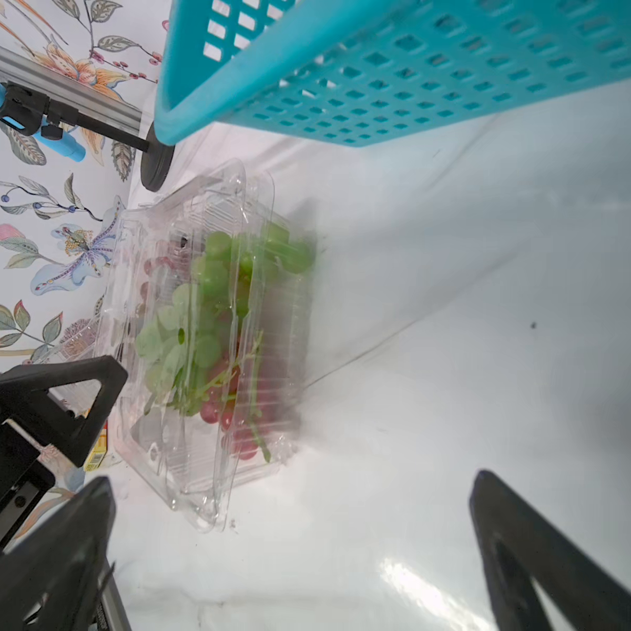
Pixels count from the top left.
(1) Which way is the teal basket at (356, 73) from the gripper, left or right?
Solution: right
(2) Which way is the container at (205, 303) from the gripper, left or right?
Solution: left
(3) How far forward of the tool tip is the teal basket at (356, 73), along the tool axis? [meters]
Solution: 0.073 m
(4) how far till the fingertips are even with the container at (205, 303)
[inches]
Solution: 4.5 in
